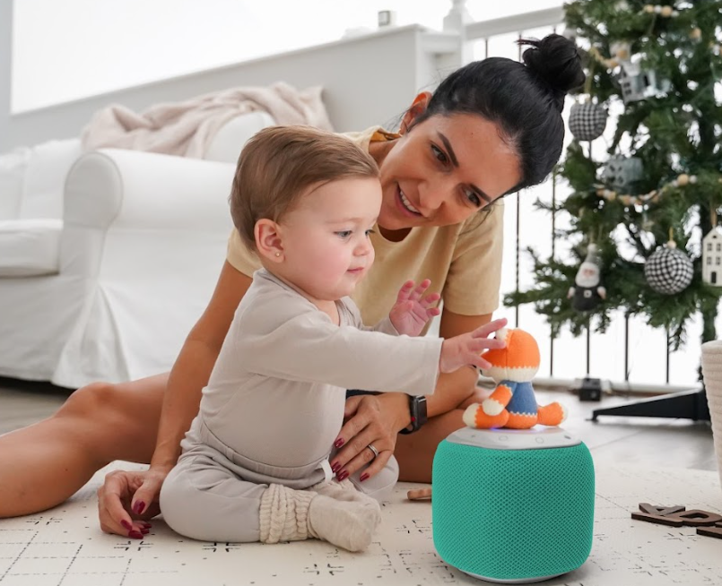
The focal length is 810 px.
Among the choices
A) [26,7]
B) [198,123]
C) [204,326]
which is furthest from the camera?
[26,7]

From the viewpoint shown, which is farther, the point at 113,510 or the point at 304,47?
the point at 304,47

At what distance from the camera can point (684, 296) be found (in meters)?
2.19

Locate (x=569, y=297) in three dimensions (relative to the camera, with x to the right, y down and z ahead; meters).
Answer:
(0.61, 0.01, 2.38)

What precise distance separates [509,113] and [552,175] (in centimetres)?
138

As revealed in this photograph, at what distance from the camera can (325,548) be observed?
1008mm

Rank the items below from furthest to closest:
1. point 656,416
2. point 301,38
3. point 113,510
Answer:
point 301,38, point 656,416, point 113,510

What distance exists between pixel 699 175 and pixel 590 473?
4.78 ft

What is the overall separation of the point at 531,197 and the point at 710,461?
1345 millimetres

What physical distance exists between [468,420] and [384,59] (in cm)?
225

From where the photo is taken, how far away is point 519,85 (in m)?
1.14

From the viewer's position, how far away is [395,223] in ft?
4.11

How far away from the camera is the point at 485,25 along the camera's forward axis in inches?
118

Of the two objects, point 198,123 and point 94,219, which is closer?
point 94,219

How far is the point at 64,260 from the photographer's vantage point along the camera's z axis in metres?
2.38

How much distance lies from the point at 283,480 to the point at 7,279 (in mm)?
1876

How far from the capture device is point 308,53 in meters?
3.16

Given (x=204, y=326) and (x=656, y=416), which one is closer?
(x=204, y=326)

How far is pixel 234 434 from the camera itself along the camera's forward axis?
3.47 feet

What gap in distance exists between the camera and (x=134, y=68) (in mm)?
4470

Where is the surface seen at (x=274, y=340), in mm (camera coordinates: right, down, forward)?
(-102, 57, 963)

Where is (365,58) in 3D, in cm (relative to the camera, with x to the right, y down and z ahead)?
(2, -86, 298)

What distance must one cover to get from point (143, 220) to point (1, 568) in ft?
5.04
